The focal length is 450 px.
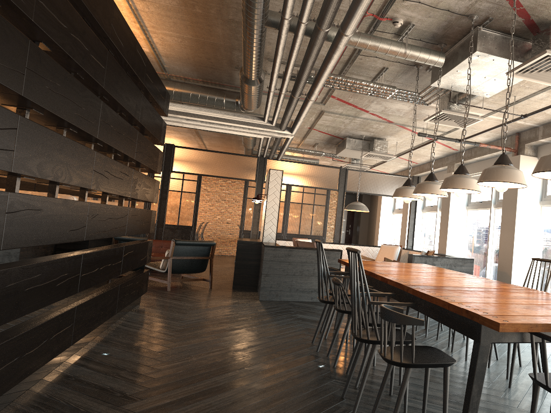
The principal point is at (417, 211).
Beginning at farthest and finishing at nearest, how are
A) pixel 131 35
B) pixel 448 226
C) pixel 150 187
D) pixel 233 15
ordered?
1. pixel 448 226
2. pixel 150 187
3. pixel 233 15
4. pixel 131 35

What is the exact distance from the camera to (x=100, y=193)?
397 cm

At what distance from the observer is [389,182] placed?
11828 mm

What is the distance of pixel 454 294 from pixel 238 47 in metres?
3.94

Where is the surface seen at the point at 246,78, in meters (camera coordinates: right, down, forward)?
(-1.99, -1.53, 5.19)

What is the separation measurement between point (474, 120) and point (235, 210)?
1133cm

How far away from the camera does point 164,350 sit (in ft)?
12.5

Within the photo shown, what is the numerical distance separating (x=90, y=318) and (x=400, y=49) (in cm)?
350

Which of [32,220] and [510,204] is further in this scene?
[510,204]

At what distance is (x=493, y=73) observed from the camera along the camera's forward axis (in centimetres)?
457

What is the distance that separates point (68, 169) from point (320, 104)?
14.5ft

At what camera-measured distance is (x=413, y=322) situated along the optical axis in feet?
7.84

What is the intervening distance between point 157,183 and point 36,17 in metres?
3.81

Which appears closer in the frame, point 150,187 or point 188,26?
point 188,26

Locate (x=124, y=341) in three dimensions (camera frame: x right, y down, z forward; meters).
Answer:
(-2.61, 1.16, 3.99)

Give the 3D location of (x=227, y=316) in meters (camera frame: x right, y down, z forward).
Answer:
(-2.28, 1.27, 5.37)

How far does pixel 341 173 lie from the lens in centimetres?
1137

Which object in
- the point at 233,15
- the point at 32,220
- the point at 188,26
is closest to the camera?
the point at 32,220

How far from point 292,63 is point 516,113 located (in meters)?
3.58

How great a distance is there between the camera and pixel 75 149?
2976 mm

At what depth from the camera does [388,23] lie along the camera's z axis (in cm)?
419

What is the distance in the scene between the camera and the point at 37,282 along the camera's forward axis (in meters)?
2.62

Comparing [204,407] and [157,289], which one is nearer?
[204,407]
